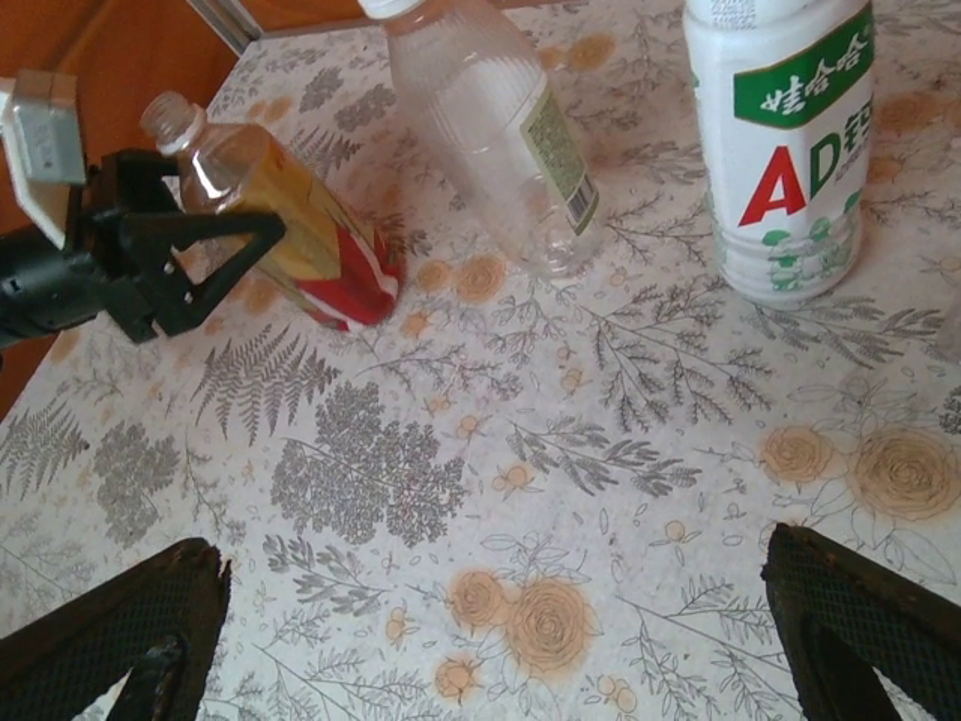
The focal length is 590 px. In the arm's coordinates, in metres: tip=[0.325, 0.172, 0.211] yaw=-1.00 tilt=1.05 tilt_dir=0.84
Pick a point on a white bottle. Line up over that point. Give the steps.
White bottle: pixel (778, 66)
Spot straight below the gripper: (690, 646)
Gap right in the image ≈ 0.078 m
Gap up in the image ≈ 0.149 m
Image right, in the arm's axes = (cos(yaw), sin(yaw)) = (cos(-1.00), sin(-1.00)) = (0.540, -0.841)
Image up, in the arm's axes = (-sin(yaw), cos(yaw)) = (0.841, 0.540)
Move = gap right · image right + gap up · image up = 0.078 · (0.540, -0.841) + 0.149 · (0.841, 0.540) = (0.167, 0.015) m
Target = tip + move = (0.325, 0.172) + (0.167, 0.015) = (0.492, 0.187) m
Distance to move = √(0.167² + 0.015²) = 0.168 m
Lined up before moving (within 0.02 m)? 0.168 ≥ 0.02, so no
